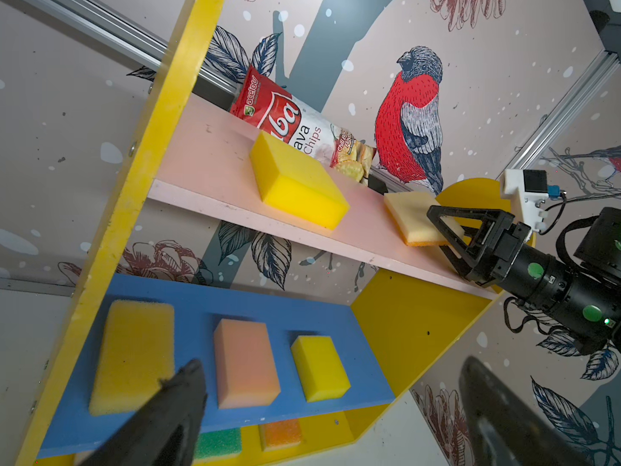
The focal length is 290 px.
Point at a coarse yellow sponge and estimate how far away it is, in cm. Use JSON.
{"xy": [138, 333], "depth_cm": 33.1}
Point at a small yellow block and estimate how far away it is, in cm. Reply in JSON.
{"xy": [325, 383], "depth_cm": 42.8}
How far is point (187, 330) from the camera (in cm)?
39.9
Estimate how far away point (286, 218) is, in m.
0.22
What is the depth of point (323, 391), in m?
0.42
